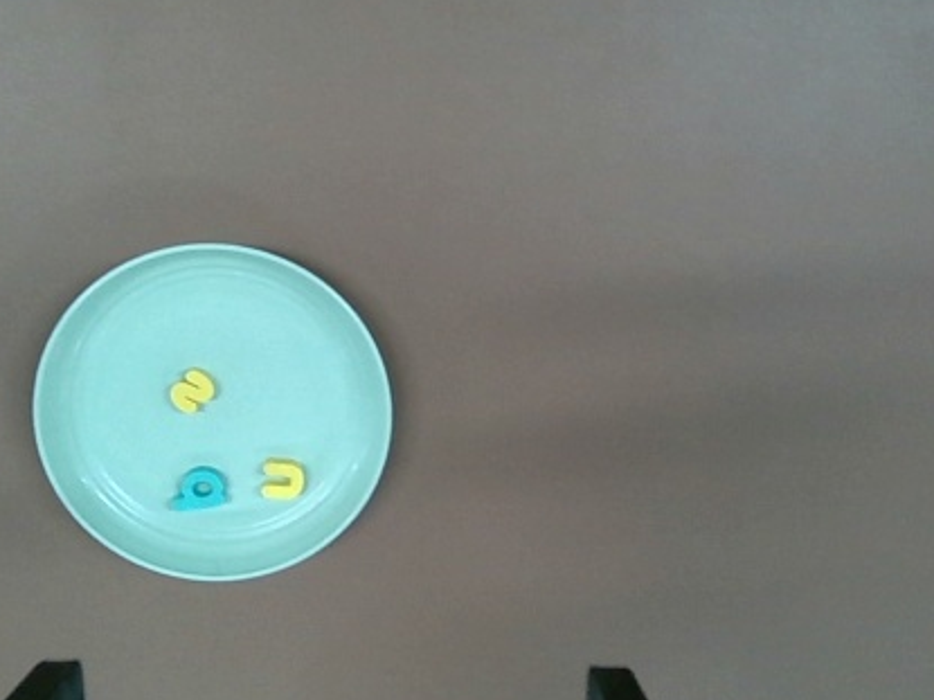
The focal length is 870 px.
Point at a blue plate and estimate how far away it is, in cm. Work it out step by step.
Position in the image: (212, 401)
Edge pixels: (34, 413), (390, 413)
Apparent span = 390 - 34 = 356 px
True span ≈ 19.8 cm
Depth = focal length · true span / apparent span = 870 · 19.8 / 356 = 48.4 cm
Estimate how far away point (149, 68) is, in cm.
46.4
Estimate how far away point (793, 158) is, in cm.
50.8
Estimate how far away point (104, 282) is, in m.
0.465
